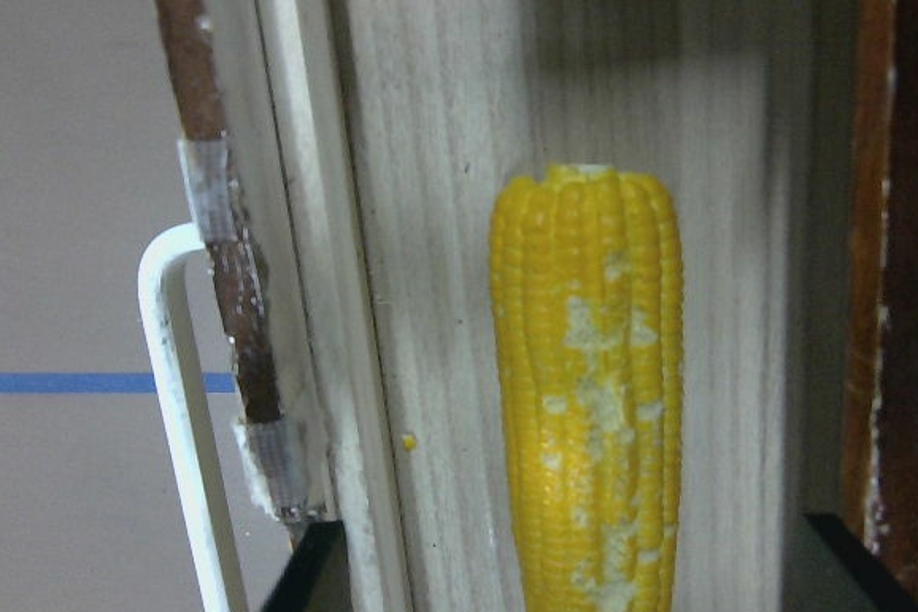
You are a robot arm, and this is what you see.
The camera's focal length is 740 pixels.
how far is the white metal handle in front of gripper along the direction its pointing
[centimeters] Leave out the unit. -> 3.4
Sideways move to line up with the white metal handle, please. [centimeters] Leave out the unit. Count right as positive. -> -10.2
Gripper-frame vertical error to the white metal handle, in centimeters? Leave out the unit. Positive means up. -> 5.3
